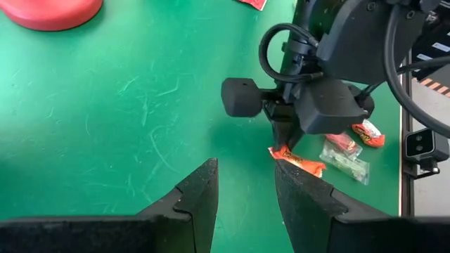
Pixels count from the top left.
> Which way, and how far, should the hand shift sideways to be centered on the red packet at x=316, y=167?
About 4.5 in right, I think.
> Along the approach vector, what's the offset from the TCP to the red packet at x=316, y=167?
7.3 in ahead.
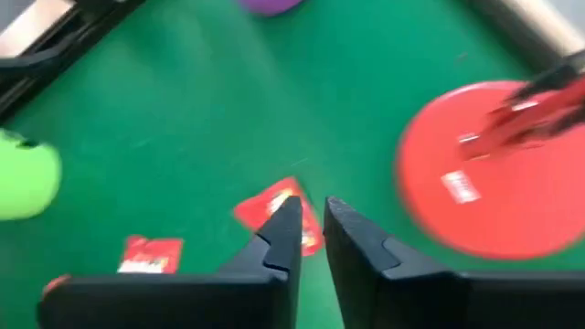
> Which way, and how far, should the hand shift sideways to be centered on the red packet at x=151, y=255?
About 6.9 in left, I think.
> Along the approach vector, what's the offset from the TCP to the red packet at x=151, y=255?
7.6 in ahead.
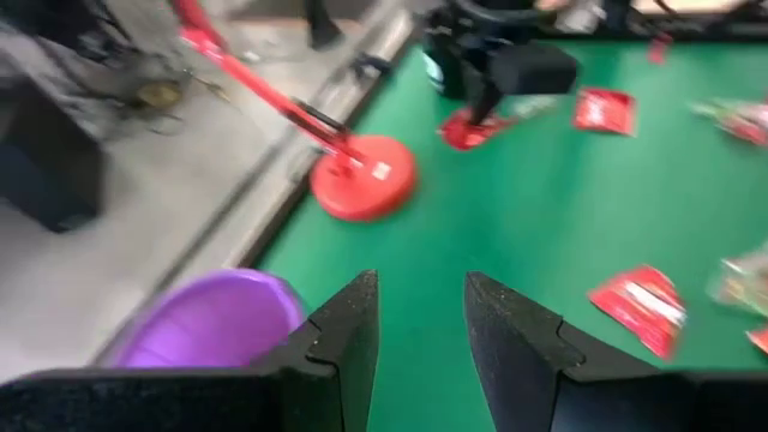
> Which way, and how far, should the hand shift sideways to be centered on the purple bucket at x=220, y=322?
About 6.8 in left, I think.
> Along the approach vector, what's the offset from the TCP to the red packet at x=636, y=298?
9.1 in ahead.
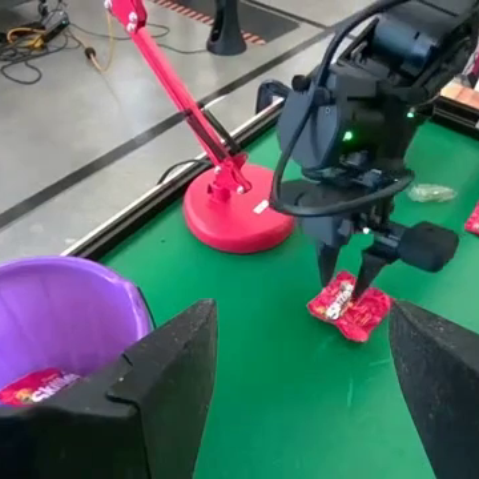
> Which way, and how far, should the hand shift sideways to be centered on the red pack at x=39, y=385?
About 7.7 in left, I think.
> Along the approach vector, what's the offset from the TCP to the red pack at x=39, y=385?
7.5 in ahead.
